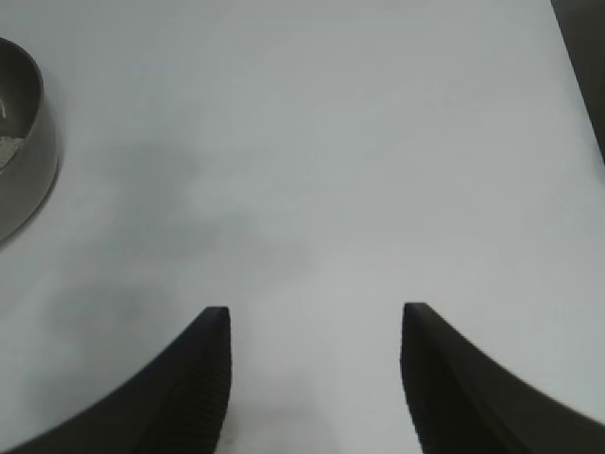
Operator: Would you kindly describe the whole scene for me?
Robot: The view looks down on a pale grey, mostly bare surface with soft shadows on its left side. Part of a round grey container is visible at the left edge, and a dark area shows beyond the surface at the right. Two dark gripper fingers reach in from the bottom.
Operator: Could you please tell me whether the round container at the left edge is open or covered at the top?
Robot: Open at the top
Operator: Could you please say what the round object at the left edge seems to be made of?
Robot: It seems to be made of grey metal, though it could be a smooth plastic.
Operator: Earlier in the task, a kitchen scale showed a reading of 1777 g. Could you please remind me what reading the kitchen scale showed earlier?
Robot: The kitchen scale showed 1777 g.
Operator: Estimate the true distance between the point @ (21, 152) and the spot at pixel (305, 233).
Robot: approx. 176mm
